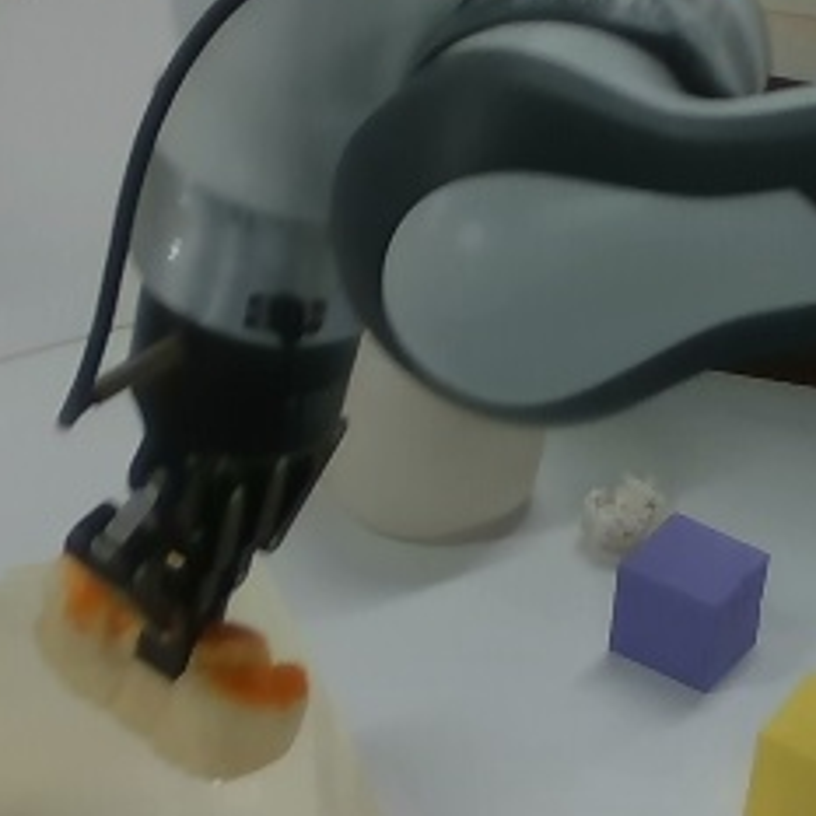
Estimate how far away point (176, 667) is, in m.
0.791
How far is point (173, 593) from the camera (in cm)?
75.9
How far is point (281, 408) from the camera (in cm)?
69.1
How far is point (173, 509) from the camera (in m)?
0.714
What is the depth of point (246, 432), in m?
0.693
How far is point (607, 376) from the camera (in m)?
0.543
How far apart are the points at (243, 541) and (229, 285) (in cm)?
14.7
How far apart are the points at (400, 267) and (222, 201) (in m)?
0.122
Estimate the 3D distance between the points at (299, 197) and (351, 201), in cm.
8.9
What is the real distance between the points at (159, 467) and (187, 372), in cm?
4.3
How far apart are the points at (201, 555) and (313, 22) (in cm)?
22.5
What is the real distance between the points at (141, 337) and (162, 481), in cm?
4.9
